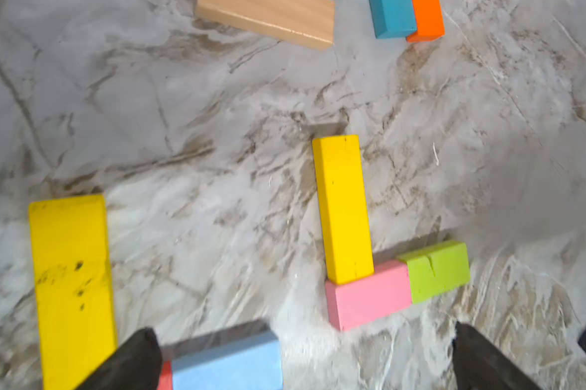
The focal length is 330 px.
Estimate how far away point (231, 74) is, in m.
0.211
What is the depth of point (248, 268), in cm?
20.7
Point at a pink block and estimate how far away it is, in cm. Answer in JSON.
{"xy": [375, 296], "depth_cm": 22.5}
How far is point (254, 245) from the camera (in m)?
0.209
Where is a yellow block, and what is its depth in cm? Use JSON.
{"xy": [67, 223], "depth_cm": 15.9}
